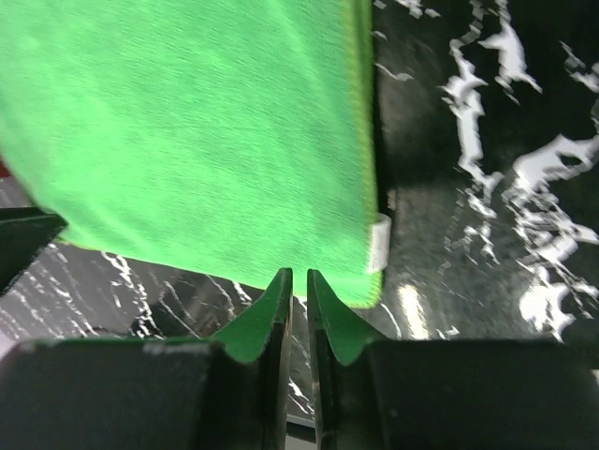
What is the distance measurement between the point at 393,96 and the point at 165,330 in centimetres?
30.3

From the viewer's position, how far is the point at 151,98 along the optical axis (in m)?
0.179

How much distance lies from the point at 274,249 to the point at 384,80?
102 mm

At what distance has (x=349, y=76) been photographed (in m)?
0.135

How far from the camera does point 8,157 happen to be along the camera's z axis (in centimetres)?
28.0

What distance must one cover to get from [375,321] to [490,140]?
11.9cm

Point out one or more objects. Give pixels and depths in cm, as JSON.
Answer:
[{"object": "small white label", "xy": [377, 241], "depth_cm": 16.9}, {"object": "green towel", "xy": [187, 131], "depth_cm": 18.0}]

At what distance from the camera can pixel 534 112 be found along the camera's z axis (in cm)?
12.0

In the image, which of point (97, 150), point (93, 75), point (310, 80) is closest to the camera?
point (310, 80)

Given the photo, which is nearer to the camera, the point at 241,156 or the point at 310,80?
the point at 310,80

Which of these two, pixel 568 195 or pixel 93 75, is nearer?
pixel 568 195

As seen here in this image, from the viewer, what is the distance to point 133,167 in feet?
0.706

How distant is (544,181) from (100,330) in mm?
462

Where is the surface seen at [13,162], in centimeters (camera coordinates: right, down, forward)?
(-22.4, -5.1, 28.0)

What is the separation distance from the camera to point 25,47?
0.201m

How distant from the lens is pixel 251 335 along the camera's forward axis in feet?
0.271

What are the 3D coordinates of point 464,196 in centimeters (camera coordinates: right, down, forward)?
(6.5, -1.3, 14.6)

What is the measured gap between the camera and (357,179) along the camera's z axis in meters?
0.156
